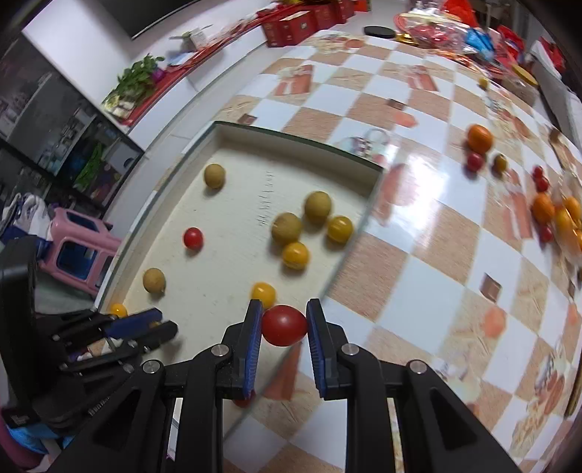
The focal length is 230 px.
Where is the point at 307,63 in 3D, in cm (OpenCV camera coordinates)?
(3.1, -30.4, 31.6)

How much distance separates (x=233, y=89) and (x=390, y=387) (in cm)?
168.6

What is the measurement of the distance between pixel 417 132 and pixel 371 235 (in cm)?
15.1

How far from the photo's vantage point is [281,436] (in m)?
0.143

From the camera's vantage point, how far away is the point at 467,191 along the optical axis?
7.27 inches

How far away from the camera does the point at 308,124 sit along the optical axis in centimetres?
26.0

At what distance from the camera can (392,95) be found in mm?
253

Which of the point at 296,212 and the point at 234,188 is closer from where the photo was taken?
the point at 296,212

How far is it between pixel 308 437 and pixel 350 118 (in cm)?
34.1

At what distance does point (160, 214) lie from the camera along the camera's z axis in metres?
0.239

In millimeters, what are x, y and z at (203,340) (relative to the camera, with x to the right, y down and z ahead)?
(-81, 97, 187)

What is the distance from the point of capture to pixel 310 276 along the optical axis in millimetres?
190

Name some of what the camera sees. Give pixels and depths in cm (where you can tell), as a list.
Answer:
- checkered tablecloth [419,293]: 16.6 cm
- pink stool [80,248]
- red cherry tomato [285,325]: 11.0 cm

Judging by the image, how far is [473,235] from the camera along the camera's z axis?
16.8 cm

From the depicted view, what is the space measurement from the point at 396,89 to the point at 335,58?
136 mm

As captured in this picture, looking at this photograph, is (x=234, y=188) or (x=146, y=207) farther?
(x=146, y=207)

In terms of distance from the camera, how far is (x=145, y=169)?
121.9 cm

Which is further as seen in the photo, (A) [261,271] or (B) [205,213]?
(B) [205,213]
